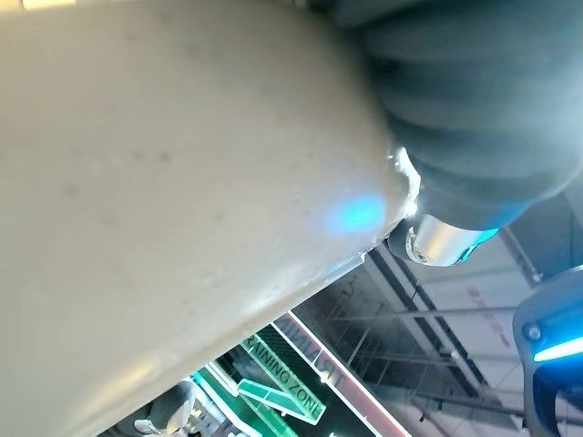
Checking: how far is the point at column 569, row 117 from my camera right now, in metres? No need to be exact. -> About 0.06 m.
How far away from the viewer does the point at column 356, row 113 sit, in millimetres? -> About 73 mm.
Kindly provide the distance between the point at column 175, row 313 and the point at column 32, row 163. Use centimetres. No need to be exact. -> About 4 cm.
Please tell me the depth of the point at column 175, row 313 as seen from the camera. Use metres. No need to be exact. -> About 0.06 m.
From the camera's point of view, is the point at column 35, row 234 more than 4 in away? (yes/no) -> No.
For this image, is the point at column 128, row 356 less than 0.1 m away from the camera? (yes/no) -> Yes.
